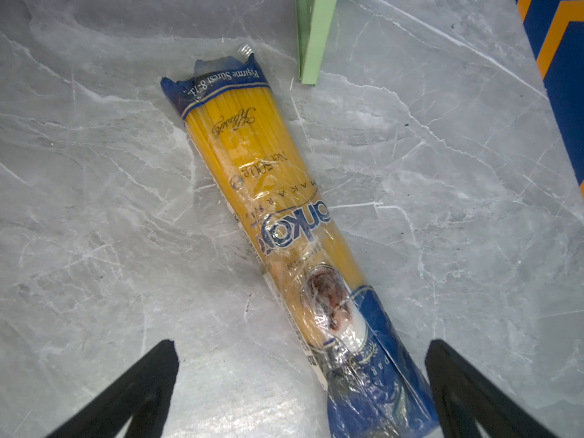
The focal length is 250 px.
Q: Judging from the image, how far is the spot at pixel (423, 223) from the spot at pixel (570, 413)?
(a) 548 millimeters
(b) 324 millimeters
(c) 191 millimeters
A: c
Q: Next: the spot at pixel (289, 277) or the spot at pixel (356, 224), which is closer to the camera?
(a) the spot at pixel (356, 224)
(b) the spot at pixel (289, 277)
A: b
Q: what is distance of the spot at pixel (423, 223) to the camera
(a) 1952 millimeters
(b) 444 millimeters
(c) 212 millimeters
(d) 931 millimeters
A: c
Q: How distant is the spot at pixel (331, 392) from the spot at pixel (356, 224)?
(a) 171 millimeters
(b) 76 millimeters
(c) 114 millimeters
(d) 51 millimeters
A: c
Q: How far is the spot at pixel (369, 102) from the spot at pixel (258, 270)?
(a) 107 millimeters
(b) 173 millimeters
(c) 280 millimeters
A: b
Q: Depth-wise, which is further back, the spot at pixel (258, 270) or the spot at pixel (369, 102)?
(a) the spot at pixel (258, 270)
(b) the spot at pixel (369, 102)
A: b
